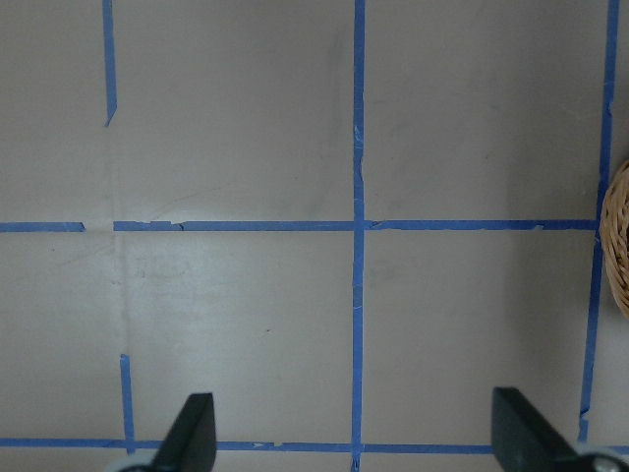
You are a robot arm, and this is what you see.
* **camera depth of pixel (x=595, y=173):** 436 millimetres
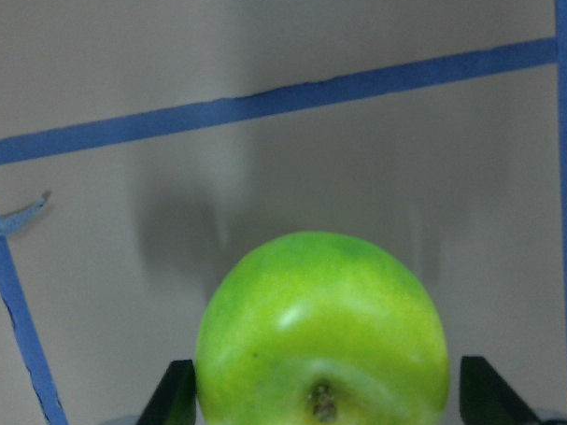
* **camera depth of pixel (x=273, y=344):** 128 millimetres
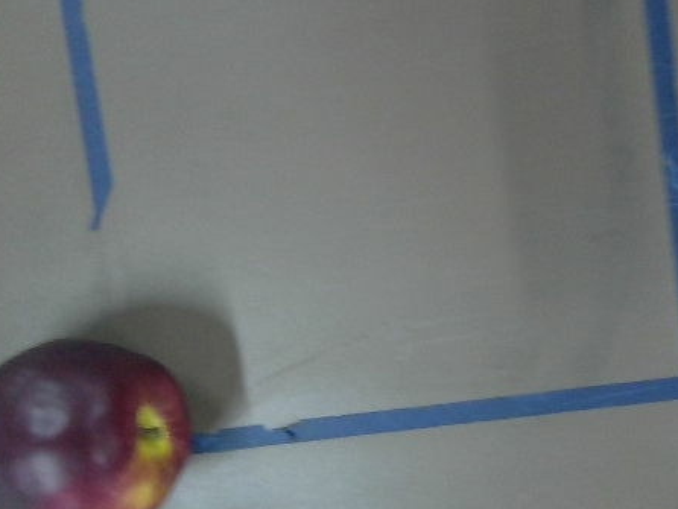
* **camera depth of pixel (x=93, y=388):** 259 millimetres
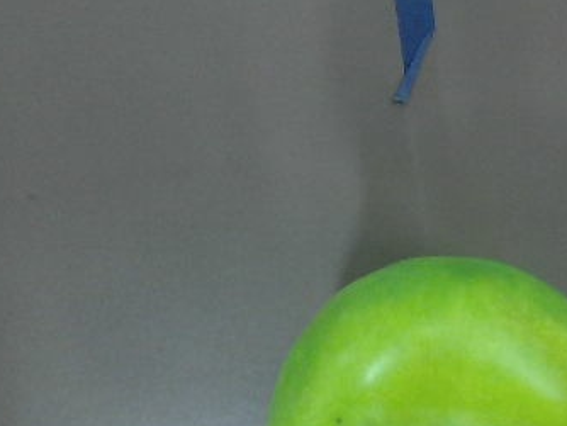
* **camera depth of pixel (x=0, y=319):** 240 millimetres
